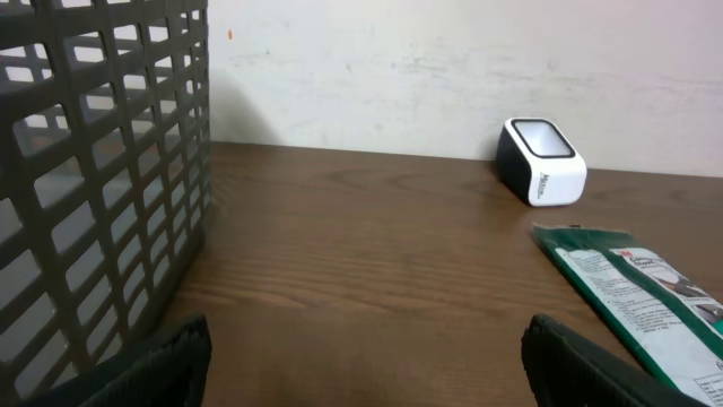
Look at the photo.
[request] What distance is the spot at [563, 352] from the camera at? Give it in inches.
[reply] about 3.0 in
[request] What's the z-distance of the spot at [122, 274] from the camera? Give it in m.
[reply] about 0.210 m
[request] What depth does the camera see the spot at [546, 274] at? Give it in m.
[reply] about 0.378 m
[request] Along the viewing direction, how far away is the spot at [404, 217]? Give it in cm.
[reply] about 44.9 cm
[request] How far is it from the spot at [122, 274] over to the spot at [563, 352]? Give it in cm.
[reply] about 22.6 cm
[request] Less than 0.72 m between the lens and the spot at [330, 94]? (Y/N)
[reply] Y
